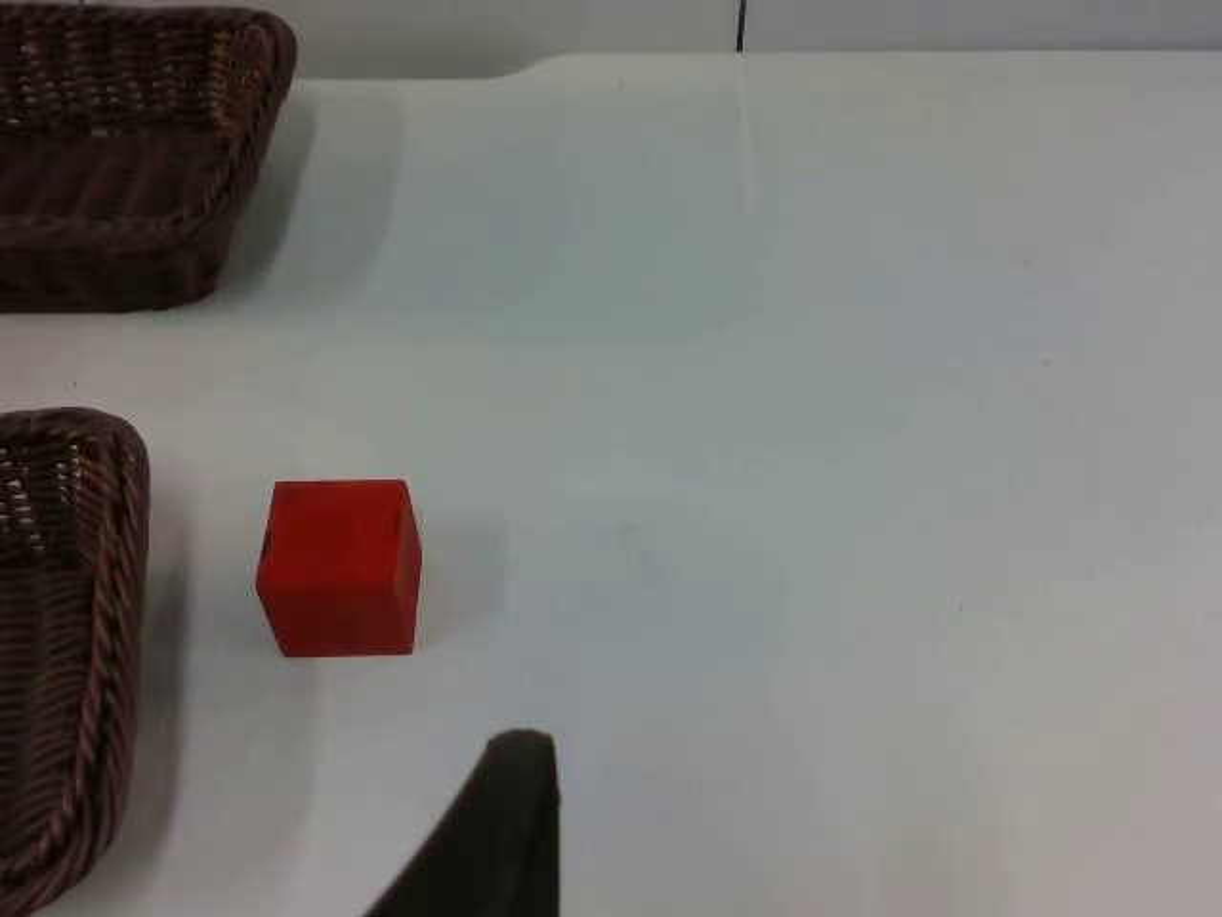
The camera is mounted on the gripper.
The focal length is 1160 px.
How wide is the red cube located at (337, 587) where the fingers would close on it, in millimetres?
60 mm.
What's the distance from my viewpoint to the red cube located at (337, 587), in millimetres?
402 mm.
